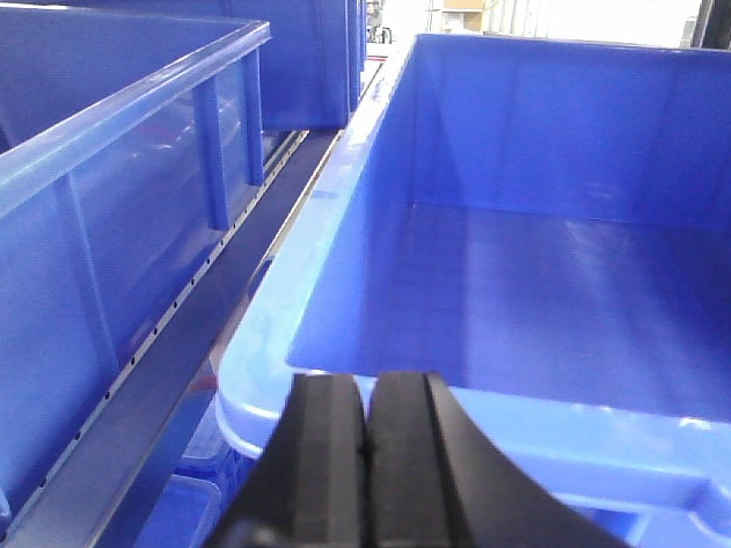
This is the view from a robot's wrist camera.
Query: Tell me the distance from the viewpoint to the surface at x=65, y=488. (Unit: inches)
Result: Close to 11.4 inches.
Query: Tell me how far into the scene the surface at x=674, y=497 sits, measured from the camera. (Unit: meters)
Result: Depth: 0.137 meters.
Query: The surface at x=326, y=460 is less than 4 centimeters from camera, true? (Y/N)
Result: N
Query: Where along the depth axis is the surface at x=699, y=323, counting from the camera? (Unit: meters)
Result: Looks like 0.448 meters.
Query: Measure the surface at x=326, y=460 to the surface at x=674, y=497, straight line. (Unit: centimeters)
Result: About 9.9 centimeters apart.
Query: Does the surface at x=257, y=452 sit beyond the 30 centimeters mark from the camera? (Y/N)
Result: N
